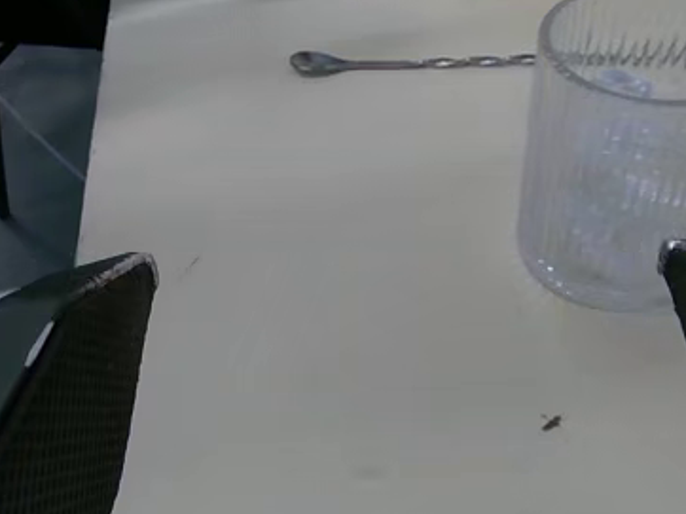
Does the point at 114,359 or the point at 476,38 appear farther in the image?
the point at 476,38

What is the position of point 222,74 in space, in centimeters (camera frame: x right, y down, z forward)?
(-6.3, -9.6, 38.5)

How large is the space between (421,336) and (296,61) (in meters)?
0.179

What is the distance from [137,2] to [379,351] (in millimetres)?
288

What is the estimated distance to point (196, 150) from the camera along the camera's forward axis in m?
0.347

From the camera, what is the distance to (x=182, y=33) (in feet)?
1.356

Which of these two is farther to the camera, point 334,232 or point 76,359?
point 334,232

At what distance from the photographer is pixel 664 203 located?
0.235m

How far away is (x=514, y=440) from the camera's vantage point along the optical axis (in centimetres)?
24.3

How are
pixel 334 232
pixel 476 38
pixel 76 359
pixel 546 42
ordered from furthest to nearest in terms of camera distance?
1. pixel 476 38
2. pixel 334 232
3. pixel 546 42
4. pixel 76 359

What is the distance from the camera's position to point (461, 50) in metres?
0.383

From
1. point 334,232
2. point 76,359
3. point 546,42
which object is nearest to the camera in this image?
point 76,359

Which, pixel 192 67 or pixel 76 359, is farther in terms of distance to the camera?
pixel 192 67

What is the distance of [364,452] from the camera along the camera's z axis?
0.244 metres

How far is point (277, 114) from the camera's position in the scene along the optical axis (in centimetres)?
36.0

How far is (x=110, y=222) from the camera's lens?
32.0 cm

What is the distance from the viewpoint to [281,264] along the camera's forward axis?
29.8 cm

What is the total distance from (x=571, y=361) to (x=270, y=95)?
198 millimetres

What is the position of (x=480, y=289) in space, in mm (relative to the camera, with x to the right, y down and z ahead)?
(52, 12, 285)

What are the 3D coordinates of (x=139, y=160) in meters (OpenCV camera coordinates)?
(-0.096, -0.045, 0.346)

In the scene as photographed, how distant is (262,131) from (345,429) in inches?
6.35

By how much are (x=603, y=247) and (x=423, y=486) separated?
9.9 cm

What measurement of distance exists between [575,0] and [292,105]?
0.159 metres
